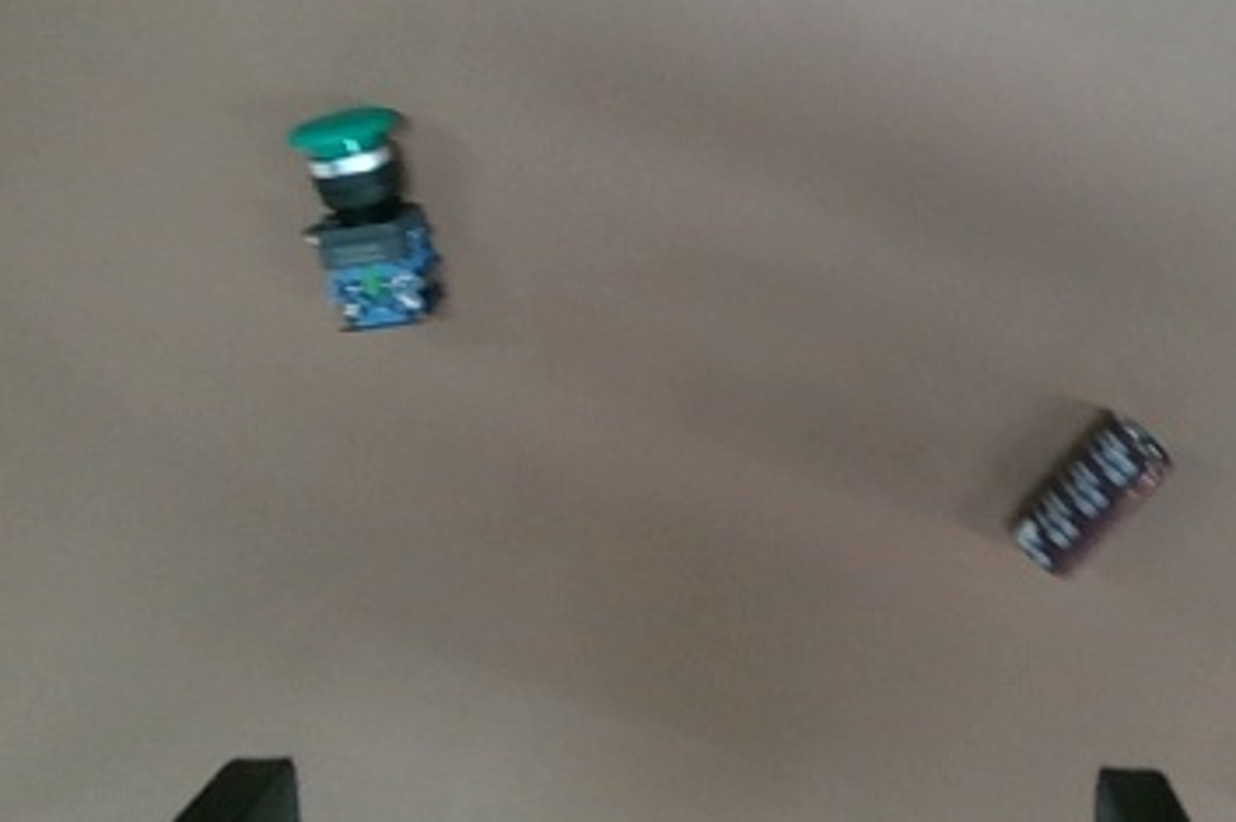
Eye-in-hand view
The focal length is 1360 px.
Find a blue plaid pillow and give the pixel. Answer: No blue plaid pillow visible
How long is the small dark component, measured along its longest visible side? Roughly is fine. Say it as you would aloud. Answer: Seven centimetres
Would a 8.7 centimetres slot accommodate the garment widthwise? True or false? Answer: No garment in view
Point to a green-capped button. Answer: x=362, y=218
